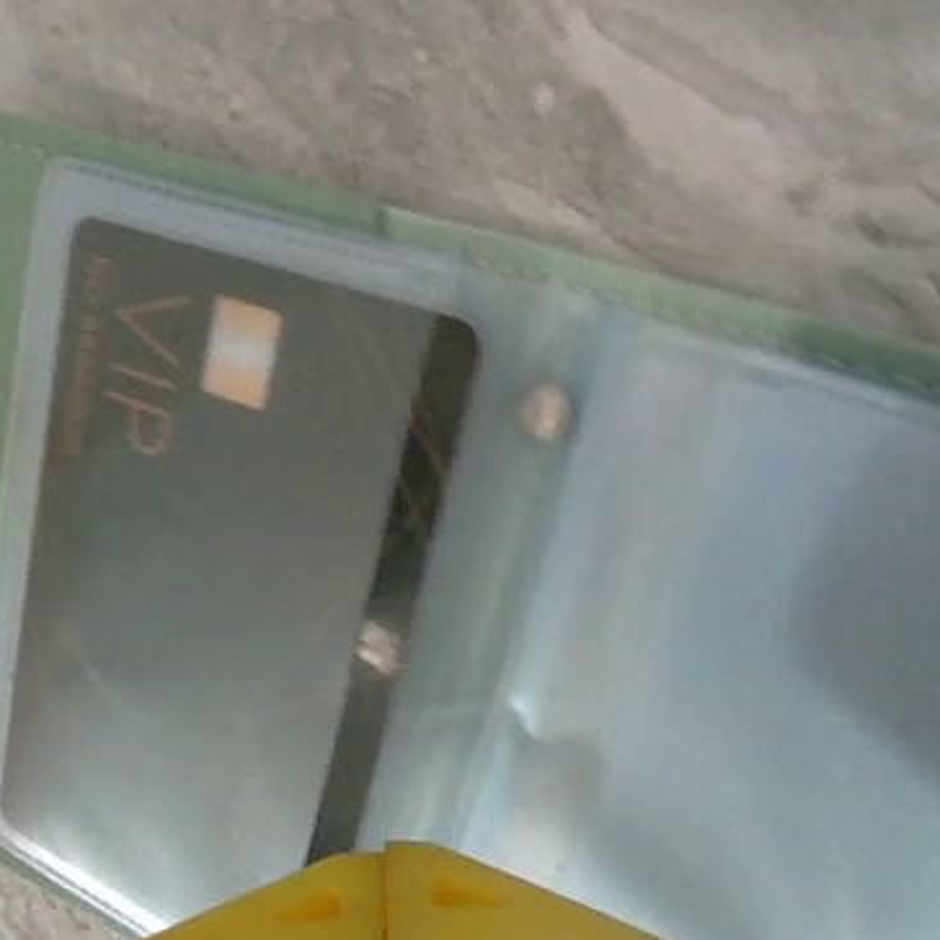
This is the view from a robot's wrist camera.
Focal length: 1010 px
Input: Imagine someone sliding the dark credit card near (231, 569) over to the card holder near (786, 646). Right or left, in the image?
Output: right
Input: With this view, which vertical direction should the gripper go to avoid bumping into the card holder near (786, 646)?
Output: down
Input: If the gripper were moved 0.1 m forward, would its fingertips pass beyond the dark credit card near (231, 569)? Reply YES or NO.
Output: YES
